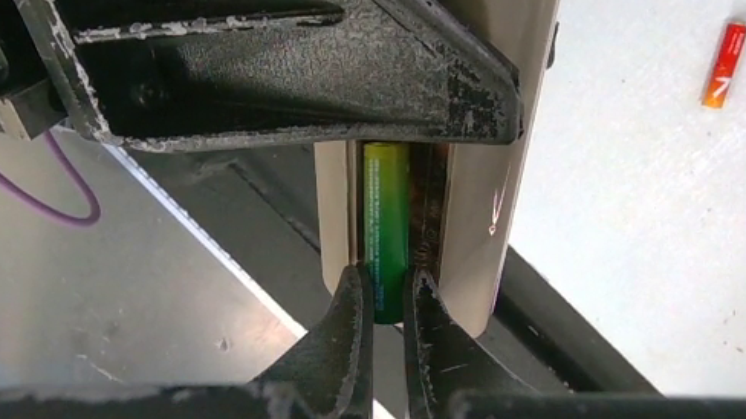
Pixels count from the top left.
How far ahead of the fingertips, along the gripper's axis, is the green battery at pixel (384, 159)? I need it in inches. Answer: Around 0.3 in forward.
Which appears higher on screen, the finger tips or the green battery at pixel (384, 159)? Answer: The green battery at pixel (384, 159) is higher in the photo.
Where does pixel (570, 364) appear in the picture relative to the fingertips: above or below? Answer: Pixel (570, 364) appears below the fingertips in the picture.
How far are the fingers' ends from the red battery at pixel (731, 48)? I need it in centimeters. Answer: Close to 25.3 cm.
